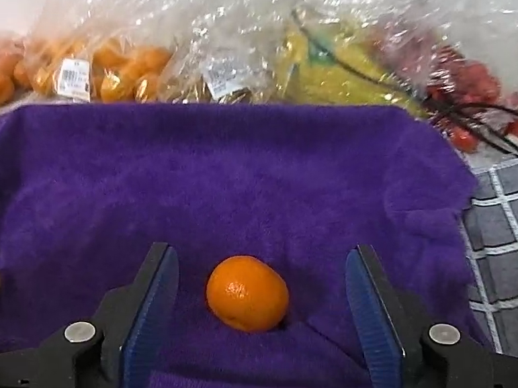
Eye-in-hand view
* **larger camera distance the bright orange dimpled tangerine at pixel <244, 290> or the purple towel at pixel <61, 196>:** purple towel
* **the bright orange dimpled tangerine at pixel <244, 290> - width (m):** 0.04
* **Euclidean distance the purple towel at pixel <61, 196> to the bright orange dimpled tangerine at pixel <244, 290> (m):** 0.18
